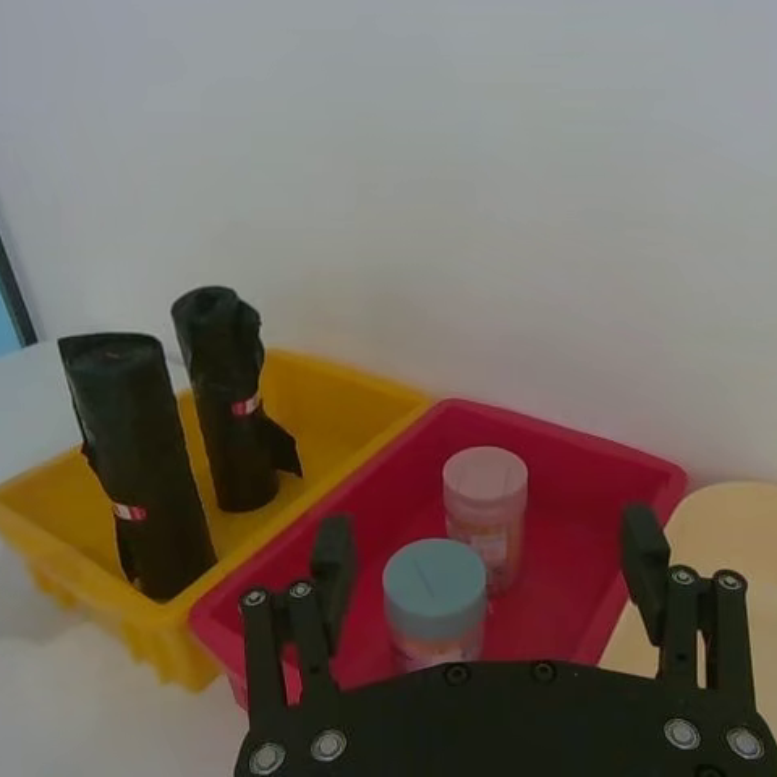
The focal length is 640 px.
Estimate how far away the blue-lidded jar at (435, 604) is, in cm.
29.4
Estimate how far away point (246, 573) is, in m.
0.321
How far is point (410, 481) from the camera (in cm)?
43.5
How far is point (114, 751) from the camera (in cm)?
32.0
